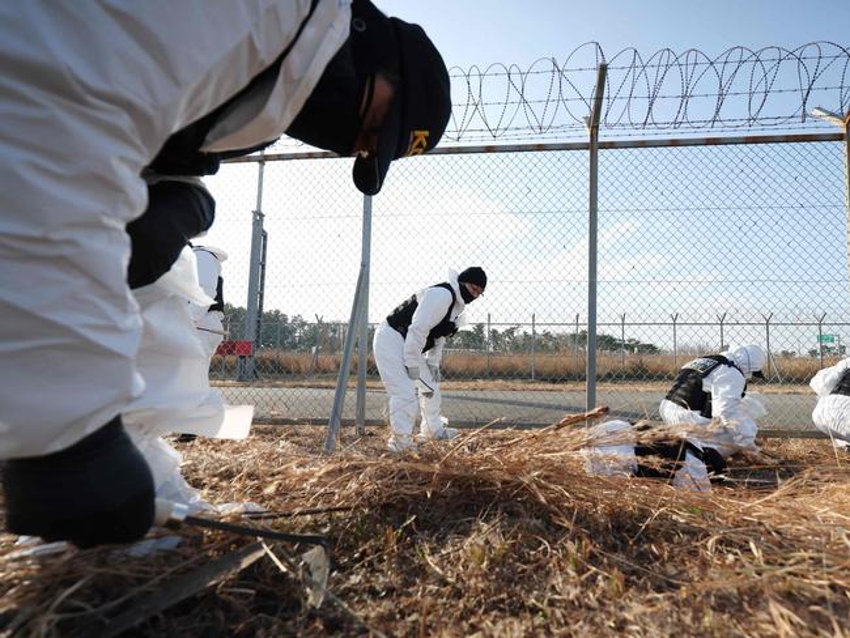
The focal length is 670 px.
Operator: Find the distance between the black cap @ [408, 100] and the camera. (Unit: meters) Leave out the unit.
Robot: 0.953
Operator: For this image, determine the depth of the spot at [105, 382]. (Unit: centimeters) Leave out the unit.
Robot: 80.5
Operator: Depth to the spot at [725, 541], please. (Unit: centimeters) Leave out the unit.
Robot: 106.1
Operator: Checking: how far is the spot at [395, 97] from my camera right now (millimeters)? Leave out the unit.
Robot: 952
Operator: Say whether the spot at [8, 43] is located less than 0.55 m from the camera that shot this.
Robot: no
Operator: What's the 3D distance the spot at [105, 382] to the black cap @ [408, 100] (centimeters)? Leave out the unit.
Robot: 55.1
